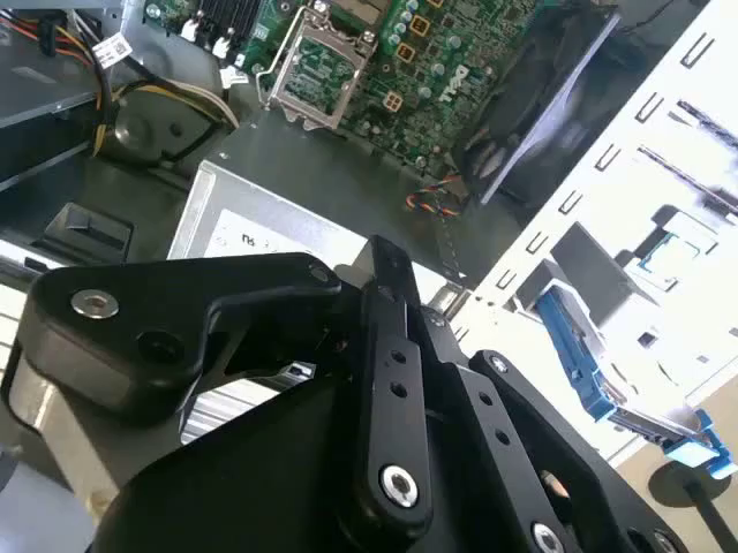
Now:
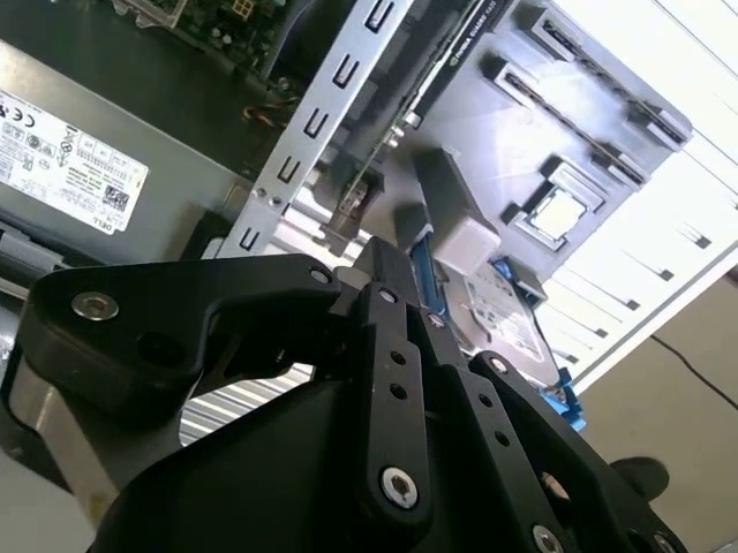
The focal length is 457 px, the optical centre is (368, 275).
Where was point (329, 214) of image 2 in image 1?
hidden
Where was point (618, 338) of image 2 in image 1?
[722, 363]
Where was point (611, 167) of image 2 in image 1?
[729, 215]
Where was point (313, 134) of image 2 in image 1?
[532, 252]
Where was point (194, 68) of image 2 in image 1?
[355, 162]
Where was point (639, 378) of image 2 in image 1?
hidden
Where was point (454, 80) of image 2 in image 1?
hidden
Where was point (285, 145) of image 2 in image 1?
[506, 262]
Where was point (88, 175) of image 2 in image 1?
hidden
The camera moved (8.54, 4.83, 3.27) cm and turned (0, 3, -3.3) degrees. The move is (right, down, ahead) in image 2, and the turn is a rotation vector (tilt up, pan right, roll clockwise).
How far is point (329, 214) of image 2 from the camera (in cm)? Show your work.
In image 1: hidden, so can't triangulate
Estimated depth ≈ 37.9 cm
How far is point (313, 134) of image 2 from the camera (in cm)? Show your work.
In image 1: (532, 252)
Lens distortion: small
Without the rotation = (532, 252) rotated by (0, -3, 3.3) degrees = (507, 261)
Parallax in x = 507 - 313 = 194 px
Pixels from centre = 507 - 368 = 139 px
Depth = (focal length · move right - pixels from centre · move ahead) / parallax = (457 · 8.54 - 139 · 3.27) / 194 = (3902.78 - 454.53) / 194 = 3448.25 / 194 = 17.8 cm
